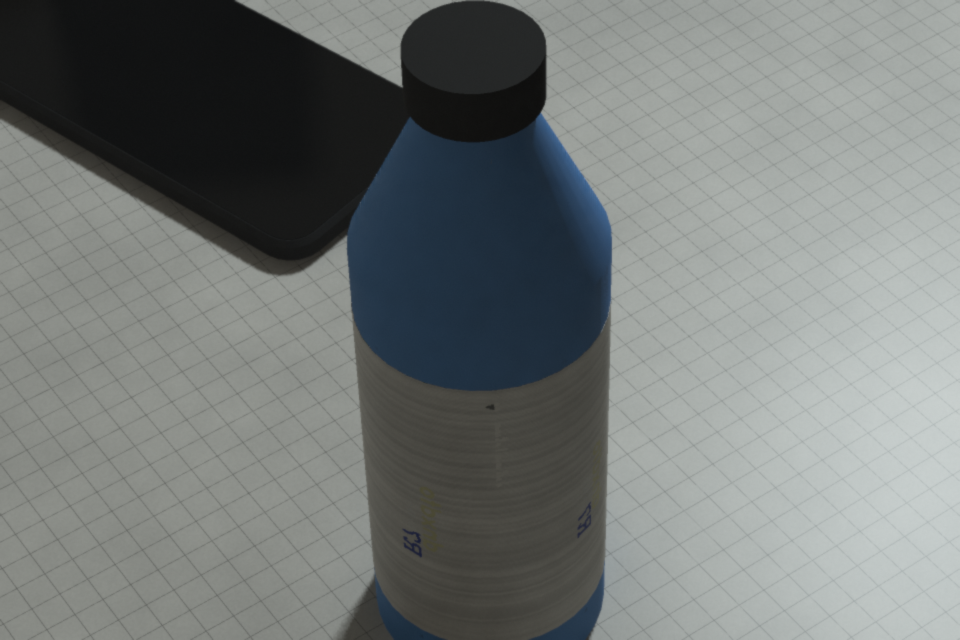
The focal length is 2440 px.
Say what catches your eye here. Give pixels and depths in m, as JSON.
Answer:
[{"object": "bottle", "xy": [482, 346], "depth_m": 0.522}]

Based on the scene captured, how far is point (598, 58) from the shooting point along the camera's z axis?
776 mm

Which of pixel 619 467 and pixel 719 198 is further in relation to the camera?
pixel 719 198

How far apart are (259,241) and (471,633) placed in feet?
0.545

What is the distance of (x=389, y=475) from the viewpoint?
22.37 inches

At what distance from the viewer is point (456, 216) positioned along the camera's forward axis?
51.0 cm

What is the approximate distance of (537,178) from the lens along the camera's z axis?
1.681 feet

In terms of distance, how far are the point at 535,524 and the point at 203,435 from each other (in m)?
0.134

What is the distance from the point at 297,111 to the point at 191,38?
0.051 m

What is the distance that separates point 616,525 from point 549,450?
3.78 inches

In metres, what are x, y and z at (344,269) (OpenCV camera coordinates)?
(-0.040, -0.015, 0.712)

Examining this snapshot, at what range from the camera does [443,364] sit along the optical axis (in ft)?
1.732

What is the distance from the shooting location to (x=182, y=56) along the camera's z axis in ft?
2.521

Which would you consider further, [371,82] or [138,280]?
[371,82]

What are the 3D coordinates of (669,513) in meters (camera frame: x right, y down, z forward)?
(0.050, 0.051, 0.646)

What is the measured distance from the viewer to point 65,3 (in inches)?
31.03

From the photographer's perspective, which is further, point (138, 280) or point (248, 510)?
point (138, 280)

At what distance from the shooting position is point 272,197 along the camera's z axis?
2.370ft
